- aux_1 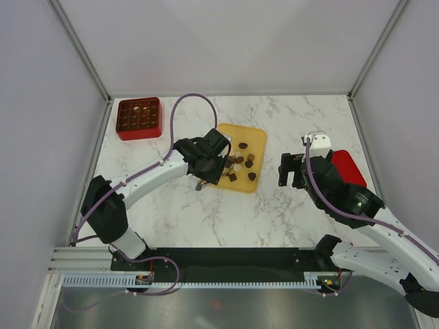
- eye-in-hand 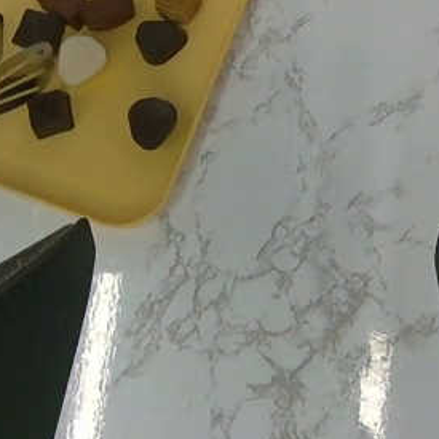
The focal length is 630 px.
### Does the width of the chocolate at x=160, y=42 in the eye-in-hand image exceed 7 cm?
no

